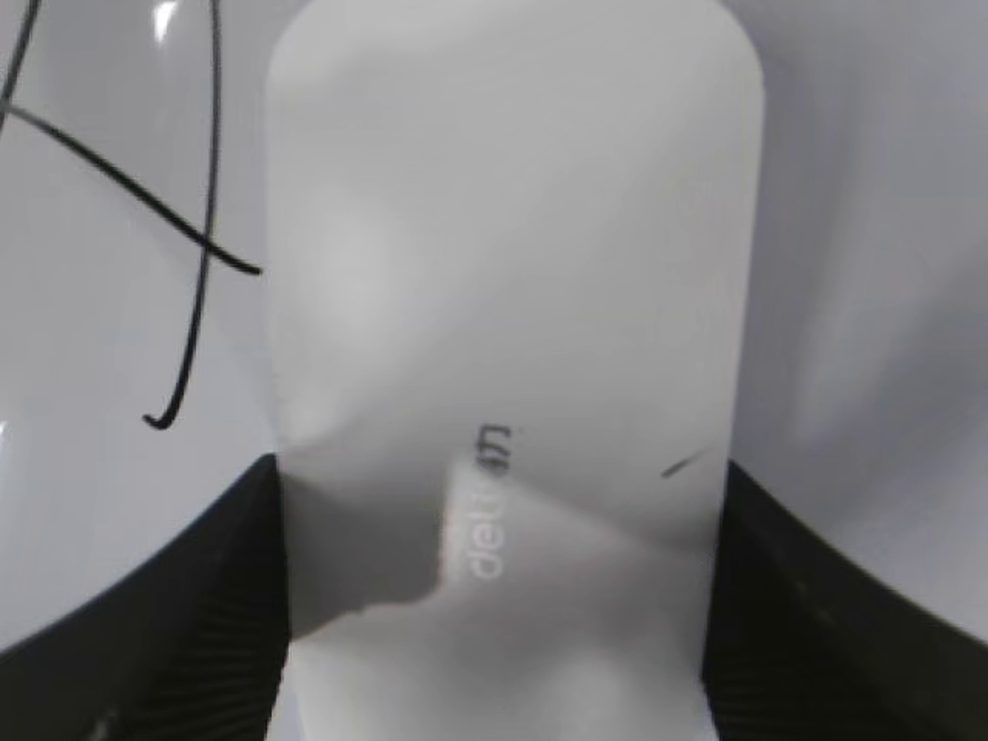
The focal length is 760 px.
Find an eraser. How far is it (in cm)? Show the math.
Position in the image: (508, 278)
Endpoints: (274, 370), (737, 370)
Apparent size = 737 - 274 = 463 px
Physical size ~ 5.9 cm
Distance from the camera = focal length * physical size / apparent size = 760 * 5.9 / 463 = 9.7 cm
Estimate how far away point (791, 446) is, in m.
0.13
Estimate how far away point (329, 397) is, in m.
0.10
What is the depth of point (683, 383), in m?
0.09
